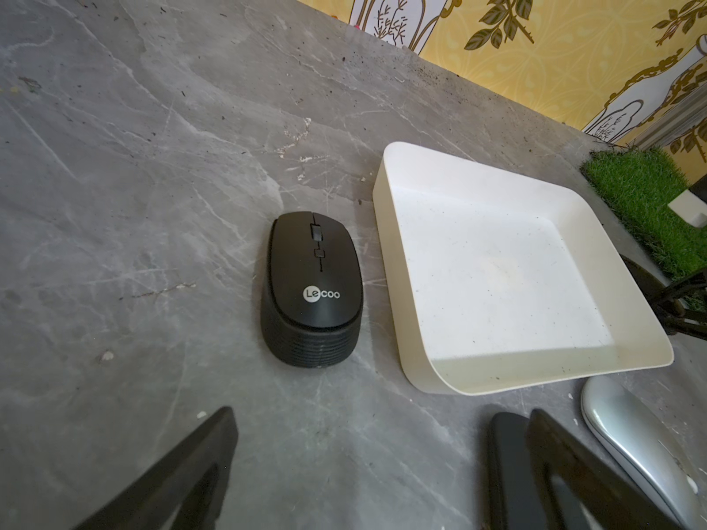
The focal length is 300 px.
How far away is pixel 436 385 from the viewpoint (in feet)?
0.552

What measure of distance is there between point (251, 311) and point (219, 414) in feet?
0.293

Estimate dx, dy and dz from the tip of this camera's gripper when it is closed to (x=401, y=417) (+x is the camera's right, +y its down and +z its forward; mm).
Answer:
(23, 39, 85)

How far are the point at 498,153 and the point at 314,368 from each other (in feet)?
1.235

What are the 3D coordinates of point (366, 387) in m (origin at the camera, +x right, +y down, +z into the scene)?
(0.009, 0.070, 0.182)

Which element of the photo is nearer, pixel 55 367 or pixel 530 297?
pixel 55 367

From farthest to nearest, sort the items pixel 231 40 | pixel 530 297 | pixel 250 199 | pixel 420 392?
pixel 231 40 → pixel 530 297 → pixel 250 199 → pixel 420 392

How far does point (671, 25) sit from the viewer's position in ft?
1.547

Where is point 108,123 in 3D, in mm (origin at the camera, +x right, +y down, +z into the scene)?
(-160, -88, 206)

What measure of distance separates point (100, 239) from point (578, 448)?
22.4cm

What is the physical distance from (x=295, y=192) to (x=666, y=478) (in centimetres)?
35.6

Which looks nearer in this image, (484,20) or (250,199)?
(250,199)

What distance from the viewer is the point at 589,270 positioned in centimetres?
31.9

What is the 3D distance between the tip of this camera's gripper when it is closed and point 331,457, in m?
0.080

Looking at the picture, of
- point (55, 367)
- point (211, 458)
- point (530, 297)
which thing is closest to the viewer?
point (211, 458)

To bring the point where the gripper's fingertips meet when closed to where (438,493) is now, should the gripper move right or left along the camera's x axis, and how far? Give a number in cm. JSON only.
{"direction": "right", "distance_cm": 4.1}

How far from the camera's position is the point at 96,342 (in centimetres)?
15.0

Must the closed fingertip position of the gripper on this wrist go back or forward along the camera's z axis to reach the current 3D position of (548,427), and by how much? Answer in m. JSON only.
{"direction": "back", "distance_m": 0.018}

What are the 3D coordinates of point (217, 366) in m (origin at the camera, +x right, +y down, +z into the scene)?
(-0.070, 0.049, 0.161)

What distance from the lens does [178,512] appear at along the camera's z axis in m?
0.087

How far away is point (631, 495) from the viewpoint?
57 mm

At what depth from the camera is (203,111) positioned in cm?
23.9

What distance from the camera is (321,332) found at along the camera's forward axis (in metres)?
0.159

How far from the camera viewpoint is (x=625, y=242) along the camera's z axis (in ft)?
1.349

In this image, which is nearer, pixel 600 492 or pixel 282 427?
pixel 600 492

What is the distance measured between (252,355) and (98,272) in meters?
0.087

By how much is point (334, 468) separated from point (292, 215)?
141mm
